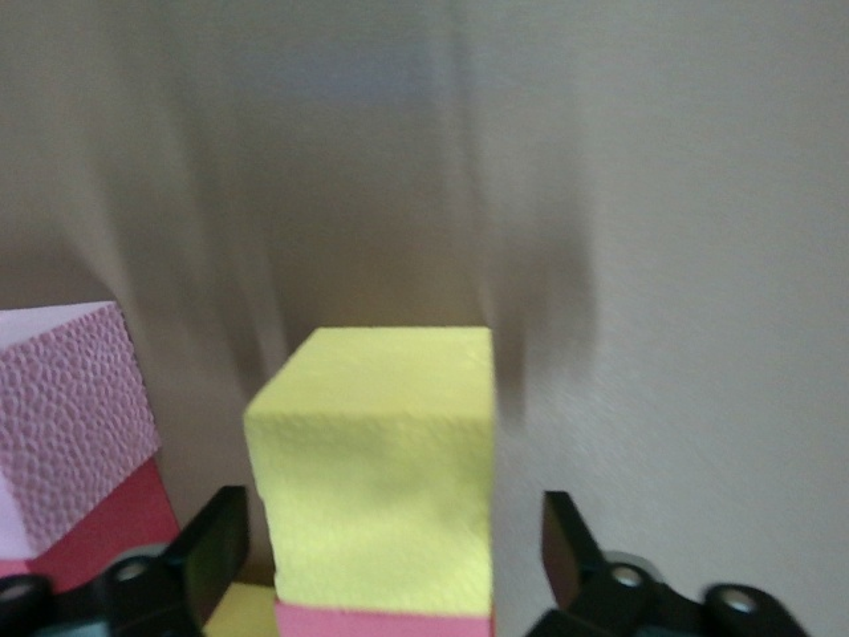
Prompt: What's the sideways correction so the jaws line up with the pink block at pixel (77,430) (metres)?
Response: Left: 0.10 metres

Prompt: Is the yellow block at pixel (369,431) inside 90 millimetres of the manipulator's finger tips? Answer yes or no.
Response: Yes

